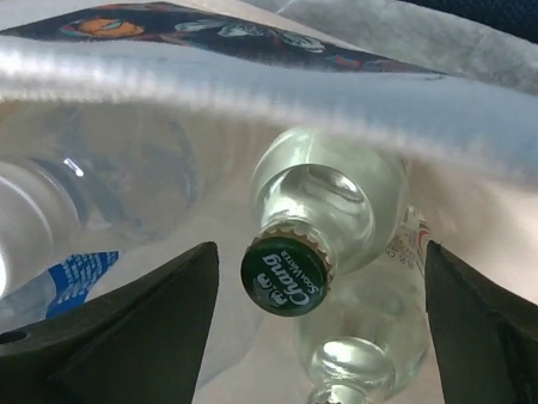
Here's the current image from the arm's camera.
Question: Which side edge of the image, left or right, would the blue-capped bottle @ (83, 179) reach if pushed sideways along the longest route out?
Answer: right

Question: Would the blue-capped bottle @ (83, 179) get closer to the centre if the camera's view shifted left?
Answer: yes

